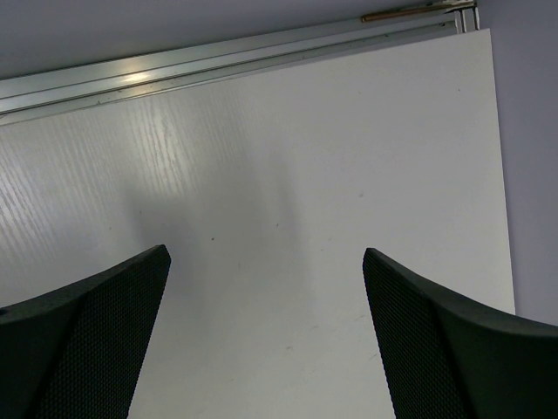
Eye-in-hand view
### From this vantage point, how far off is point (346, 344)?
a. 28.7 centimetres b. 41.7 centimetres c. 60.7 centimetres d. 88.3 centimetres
b

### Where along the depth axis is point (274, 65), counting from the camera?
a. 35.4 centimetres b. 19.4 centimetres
a

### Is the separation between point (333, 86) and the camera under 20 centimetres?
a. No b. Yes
a

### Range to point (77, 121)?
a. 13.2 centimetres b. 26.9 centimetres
b

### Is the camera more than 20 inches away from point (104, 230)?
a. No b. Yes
a

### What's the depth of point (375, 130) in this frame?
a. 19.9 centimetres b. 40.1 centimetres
b

